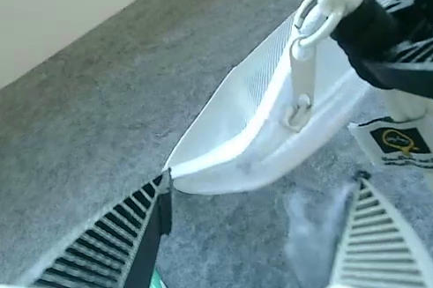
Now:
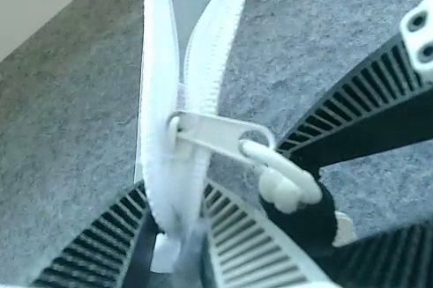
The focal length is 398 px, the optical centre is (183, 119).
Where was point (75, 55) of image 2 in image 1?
[118, 64]
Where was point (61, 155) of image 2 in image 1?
[96, 158]
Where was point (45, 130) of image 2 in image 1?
[83, 132]
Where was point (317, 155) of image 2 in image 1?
moved
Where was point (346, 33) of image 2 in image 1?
hidden
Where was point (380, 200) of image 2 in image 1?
hidden
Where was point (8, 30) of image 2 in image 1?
[56, 32]
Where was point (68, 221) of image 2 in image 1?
hidden
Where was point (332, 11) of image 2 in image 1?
hidden
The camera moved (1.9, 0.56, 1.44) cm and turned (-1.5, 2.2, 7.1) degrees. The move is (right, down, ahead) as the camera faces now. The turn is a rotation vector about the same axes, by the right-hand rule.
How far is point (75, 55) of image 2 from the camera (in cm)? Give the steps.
Match in image 1: (118, 64)
Lens distortion: small
Without the rotation = (118, 64) rotated by (1.5, -2.2, -7.1) degrees = (95, 62)
Shift in x = 95 - 75 = 20 px
Pixels from centre = 95 - 183 = -88 px
Depth = (focal length * move right - pixels from centre * move ahead) / shift = (398 * 1.9 - (-88) * 1.44) / 20 = (756.2 - (-126.72)) / 20 = 882.92 / 20 = 44.1 cm
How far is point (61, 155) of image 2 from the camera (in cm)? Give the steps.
Match in image 1: (96, 158)
Lens distortion: small
Without the rotation = (96, 158) rotated by (1.5, -2.2, -7.1) degrees = (85, 159)
Shift in x = 85 - 61 = 24 px
Pixels from centre = 85 - 183 = -98 px
Depth = (focal length * move right - pixels from centre * move ahead) / shift = (398 * 1.9 - (-98) * 1.44) / 24 = (756.2 - (-141.12)) / 24 = 897.32 / 24 = 37.4 cm
